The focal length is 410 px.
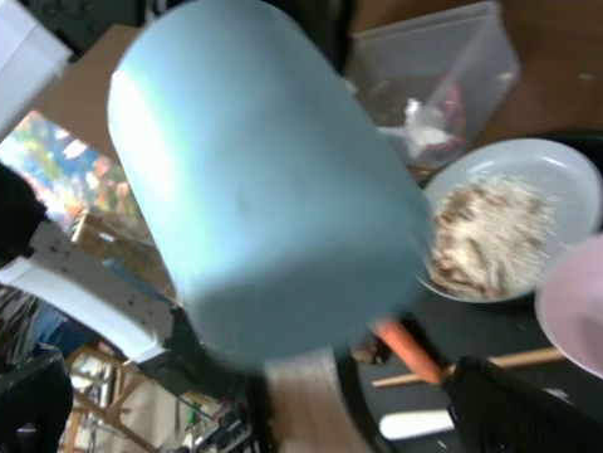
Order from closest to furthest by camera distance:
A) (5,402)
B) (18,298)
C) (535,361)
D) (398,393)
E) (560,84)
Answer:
(5,402) → (535,361) → (398,393) → (560,84) → (18,298)

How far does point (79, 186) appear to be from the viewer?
248.4 centimetres

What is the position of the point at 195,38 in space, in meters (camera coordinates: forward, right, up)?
(0.108, -0.029, 0.051)

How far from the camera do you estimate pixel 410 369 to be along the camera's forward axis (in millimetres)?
423

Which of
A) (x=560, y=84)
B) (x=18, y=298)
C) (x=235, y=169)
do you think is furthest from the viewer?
(x=18, y=298)

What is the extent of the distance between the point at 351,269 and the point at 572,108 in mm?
483

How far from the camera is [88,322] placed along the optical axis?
1.429 ft

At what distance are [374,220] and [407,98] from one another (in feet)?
2.138

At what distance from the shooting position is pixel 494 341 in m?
0.383

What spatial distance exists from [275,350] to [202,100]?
65mm

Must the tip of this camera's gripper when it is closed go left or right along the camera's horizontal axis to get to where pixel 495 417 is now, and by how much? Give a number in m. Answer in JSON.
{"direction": "right", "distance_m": 0.047}

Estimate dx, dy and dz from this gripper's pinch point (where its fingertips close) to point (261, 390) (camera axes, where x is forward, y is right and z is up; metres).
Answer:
(0.463, -0.046, -0.191)

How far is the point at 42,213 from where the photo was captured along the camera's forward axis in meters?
0.391

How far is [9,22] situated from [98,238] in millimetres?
2758

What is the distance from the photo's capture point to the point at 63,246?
40.2cm

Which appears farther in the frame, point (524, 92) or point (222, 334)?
point (524, 92)

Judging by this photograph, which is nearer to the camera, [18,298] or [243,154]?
[243,154]

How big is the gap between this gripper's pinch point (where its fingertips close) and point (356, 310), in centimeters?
2.7

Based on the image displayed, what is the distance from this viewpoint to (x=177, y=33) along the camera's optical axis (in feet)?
0.361

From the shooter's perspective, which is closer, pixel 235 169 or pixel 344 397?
pixel 235 169

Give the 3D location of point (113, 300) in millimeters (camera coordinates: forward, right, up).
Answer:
(433, -208, -81)

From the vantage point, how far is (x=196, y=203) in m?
0.091

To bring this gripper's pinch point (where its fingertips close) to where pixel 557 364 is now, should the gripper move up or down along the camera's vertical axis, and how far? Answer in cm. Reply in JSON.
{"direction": "down", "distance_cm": 7.4}

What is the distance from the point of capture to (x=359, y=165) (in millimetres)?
88

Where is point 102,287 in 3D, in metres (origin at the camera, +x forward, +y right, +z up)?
(0.425, -0.217, -0.067)

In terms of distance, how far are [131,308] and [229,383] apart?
18.6cm
